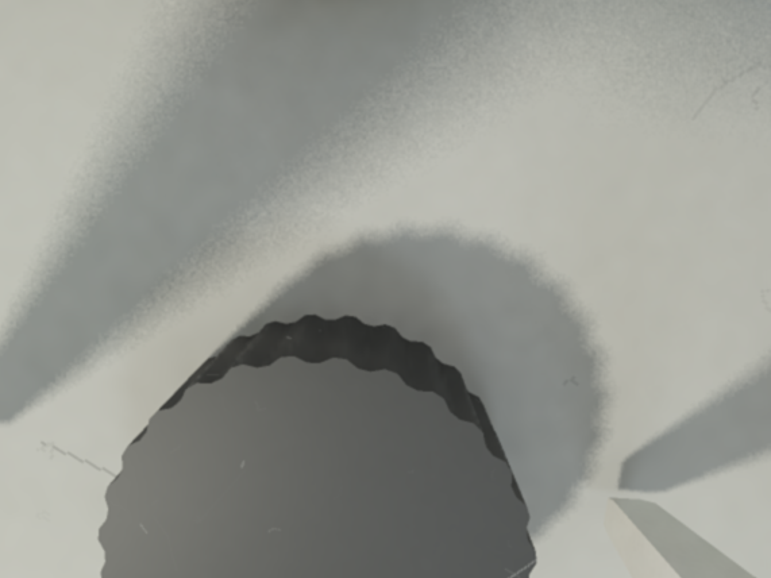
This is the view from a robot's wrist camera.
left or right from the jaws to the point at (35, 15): left
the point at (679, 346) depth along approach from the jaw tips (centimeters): 0.6
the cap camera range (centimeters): 7.9
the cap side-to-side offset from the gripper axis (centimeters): 0.9 to the right
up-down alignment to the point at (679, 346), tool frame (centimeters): 2.1 up
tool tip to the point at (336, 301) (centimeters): 3.0
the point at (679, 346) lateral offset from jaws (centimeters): 6.0 to the right
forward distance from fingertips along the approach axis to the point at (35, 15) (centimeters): 1.2
